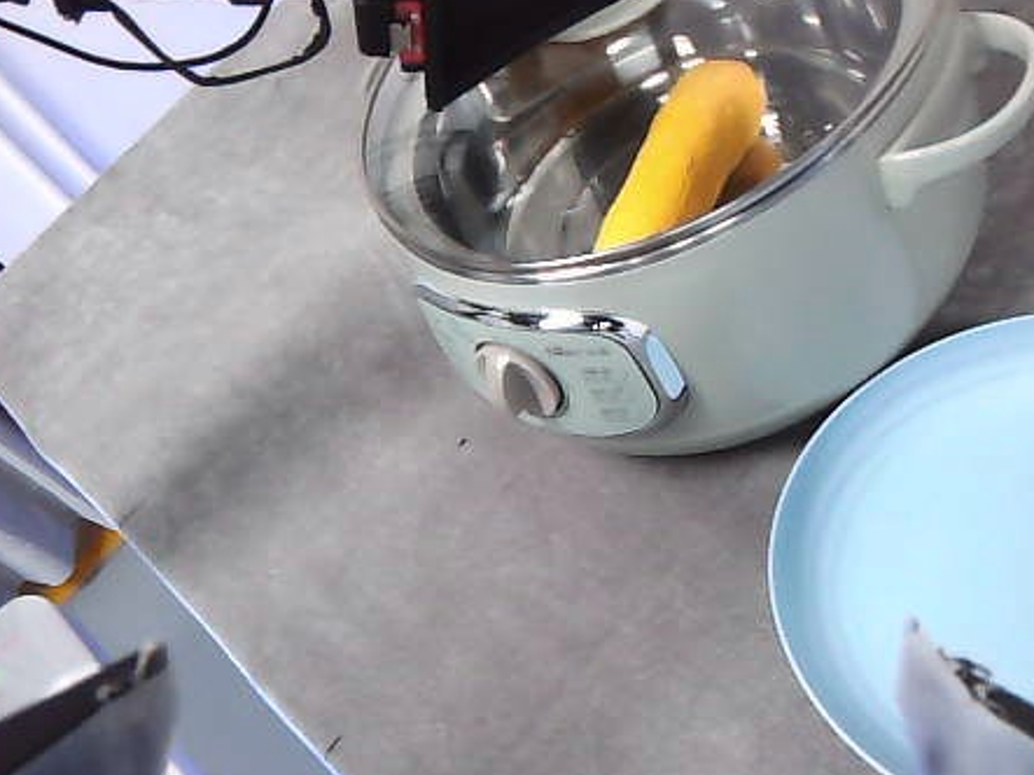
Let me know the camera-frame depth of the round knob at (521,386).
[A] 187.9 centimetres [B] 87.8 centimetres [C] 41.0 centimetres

C

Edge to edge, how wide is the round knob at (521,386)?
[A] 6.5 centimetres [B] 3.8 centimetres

B

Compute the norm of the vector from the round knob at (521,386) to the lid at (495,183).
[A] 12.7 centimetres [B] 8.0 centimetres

A

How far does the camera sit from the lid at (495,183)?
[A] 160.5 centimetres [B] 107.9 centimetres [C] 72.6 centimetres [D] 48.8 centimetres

D

